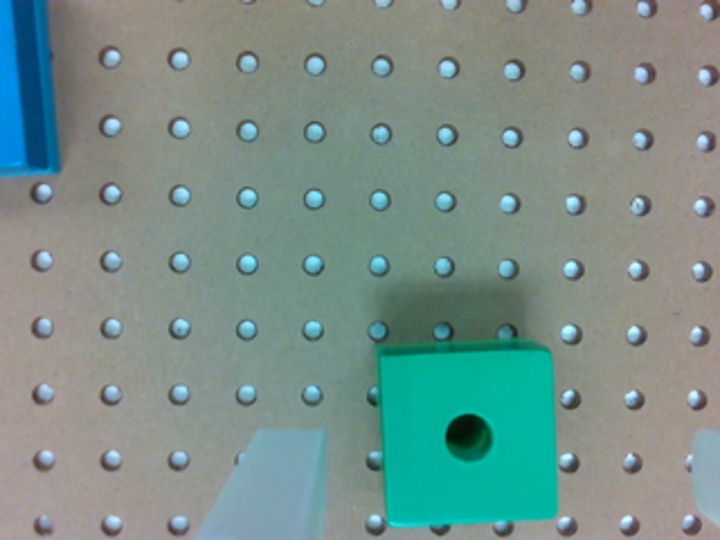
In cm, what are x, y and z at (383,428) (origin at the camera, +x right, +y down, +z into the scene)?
(0.8, 5.5, 23.8)

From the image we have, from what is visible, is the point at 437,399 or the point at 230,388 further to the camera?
the point at 230,388

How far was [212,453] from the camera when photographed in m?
0.266

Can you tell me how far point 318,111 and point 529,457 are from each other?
148mm

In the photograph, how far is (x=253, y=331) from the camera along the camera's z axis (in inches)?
10.52

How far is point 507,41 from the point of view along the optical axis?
26.4cm

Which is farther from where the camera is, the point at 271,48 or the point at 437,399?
the point at 271,48

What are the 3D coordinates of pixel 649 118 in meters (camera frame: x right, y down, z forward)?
(0.111, -0.058, 0.268)

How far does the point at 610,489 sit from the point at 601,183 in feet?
0.394

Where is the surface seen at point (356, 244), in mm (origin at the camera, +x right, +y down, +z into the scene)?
(-2, -9, 265)

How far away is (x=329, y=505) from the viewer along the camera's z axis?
0.270 meters

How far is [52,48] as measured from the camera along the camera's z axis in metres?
0.258

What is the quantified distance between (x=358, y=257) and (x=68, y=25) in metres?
0.138

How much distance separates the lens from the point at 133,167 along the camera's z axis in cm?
26.1

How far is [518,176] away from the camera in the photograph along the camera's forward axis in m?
0.267

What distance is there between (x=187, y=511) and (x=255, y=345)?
0.784 ft

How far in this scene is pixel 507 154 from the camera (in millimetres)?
266

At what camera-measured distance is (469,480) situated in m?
0.240

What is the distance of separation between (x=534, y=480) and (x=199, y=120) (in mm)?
178

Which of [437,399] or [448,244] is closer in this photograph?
[437,399]

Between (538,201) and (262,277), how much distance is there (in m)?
0.111
